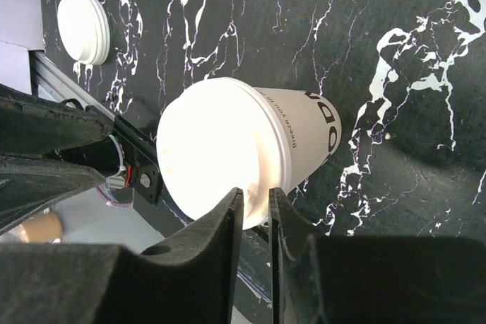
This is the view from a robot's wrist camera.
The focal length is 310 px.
What's the remaining forward stroke to the white cup seen at 247,138?
1: 51 millimeters
2: 109 millimeters
3: 24 millimeters
4: 234 millimeters
3
What's the remaining forward stroke to the white lid seen at 217,151?
1: 12 millimeters
2: 27 millimeters
2
Sideways adjustment for the white cup seen at 247,138?
3 millimeters to the left.
Could you work out how far sideways the hand has to go to line up with the white lid seen at 217,151?
20 millimeters to the left.
